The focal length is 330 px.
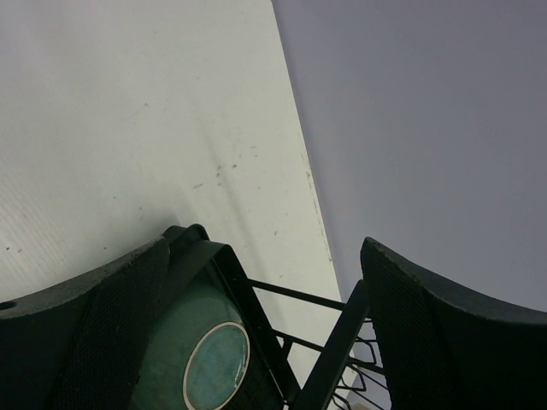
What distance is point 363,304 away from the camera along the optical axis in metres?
0.257

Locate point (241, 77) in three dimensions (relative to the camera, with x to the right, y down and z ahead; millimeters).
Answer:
(-58, -201, 511)

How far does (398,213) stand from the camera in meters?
0.651

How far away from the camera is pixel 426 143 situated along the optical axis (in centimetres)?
54.6

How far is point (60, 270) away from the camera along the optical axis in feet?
1.074

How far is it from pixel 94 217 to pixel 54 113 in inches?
4.27

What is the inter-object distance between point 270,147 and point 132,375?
0.493 m

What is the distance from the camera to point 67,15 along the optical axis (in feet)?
1.043

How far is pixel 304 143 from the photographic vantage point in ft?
2.220

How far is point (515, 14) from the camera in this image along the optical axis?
400 mm

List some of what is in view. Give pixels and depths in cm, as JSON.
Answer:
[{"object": "teal bowl", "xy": [201, 354], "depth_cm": 31.8}]

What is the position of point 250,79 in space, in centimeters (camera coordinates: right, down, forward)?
(-4.5, -20.4, 52.7)

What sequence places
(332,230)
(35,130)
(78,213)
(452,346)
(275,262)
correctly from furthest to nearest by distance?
(332,230)
(275,262)
(78,213)
(35,130)
(452,346)

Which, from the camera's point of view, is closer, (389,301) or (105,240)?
(389,301)

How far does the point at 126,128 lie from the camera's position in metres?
0.372

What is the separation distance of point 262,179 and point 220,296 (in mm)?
250

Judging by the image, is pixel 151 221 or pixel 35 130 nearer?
pixel 35 130

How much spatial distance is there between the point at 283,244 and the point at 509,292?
1.405 ft
